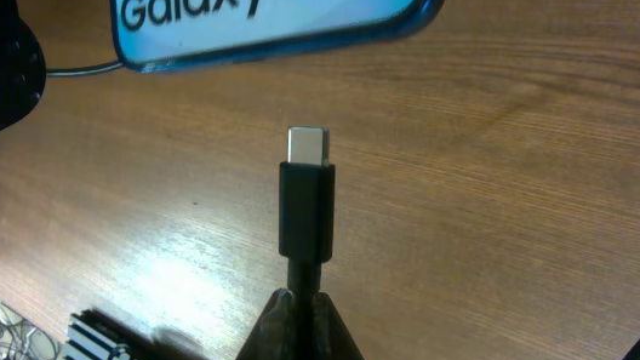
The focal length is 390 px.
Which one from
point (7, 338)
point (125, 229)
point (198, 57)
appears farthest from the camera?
point (7, 338)

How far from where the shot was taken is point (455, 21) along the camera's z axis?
30.0 centimetres

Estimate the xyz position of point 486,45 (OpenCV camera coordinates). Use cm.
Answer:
(12.3, -10.0, 29.0)

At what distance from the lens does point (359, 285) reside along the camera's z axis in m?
0.33

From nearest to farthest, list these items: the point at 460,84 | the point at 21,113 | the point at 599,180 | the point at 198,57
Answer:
the point at 198,57 < the point at 21,113 < the point at 599,180 < the point at 460,84

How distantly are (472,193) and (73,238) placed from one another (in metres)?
0.46

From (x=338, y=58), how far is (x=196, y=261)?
0.795 ft

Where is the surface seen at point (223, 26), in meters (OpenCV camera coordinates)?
(-0.019, -0.031, 0.076)

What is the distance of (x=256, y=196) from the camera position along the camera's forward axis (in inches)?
14.57

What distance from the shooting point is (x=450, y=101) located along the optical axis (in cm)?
30.0

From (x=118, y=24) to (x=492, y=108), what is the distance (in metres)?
0.26

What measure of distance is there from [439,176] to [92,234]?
0.41 m

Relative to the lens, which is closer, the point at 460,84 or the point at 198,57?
the point at 198,57

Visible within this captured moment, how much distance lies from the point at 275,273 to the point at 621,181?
0.27 m

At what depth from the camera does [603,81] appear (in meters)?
0.26

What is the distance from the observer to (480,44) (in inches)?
11.48

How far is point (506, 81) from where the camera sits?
0.933ft

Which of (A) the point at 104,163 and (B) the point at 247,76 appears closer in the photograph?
(B) the point at 247,76

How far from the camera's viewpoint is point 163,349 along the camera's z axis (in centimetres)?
41.5

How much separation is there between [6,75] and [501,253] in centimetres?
30.7

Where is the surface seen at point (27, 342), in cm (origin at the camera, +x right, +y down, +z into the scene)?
(-124.8, 69.2, 164.3)

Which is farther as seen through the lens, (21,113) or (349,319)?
(349,319)

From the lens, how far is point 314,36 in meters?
0.07
